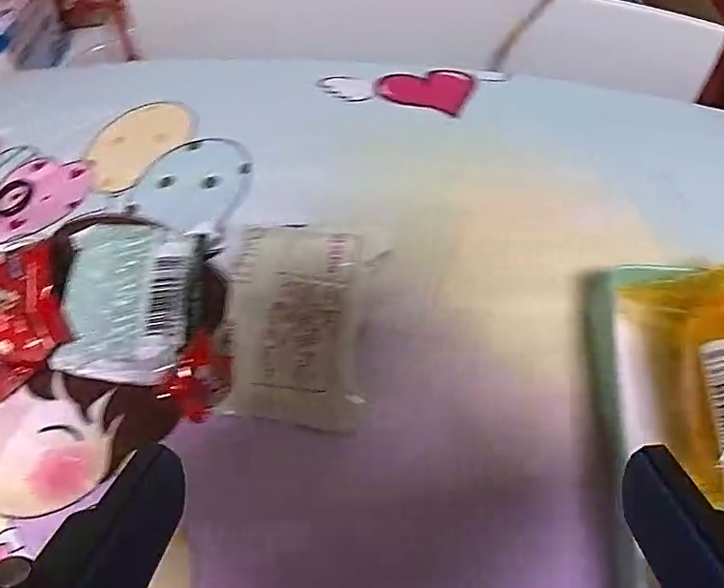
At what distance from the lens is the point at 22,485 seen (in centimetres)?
19.1

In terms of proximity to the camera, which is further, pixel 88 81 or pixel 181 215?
pixel 88 81

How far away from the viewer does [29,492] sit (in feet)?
0.622

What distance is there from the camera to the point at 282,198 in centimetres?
26.8

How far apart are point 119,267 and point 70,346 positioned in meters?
0.037

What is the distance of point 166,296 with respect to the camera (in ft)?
0.691

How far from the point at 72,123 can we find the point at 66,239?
112 mm

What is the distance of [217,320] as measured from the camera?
222 mm

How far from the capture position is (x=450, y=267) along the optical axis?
0.250m

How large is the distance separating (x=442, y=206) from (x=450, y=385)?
0.089 meters

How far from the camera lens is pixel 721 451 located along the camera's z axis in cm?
16.5

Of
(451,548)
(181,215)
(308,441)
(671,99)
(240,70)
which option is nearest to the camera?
(451,548)

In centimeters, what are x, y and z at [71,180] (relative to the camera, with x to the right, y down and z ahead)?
(-15.3, -5.9, 27.7)

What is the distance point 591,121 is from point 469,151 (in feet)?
0.276

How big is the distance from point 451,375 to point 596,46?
0.846ft

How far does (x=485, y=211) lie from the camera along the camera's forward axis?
267 mm

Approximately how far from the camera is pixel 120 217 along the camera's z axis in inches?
10.32

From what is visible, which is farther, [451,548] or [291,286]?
[291,286]

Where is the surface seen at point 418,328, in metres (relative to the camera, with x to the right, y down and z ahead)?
(0.023, 0.014, 0.234)

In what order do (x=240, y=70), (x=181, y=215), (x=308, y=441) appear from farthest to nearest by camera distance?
1. (x=240, y=70)
2. (x=181, y=215)
3. (x=308, y=441)

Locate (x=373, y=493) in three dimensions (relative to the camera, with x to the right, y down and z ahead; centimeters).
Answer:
(0.4, 7.0, 19.9)

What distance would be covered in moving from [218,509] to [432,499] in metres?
0.076

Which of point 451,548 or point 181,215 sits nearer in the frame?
point 451,548
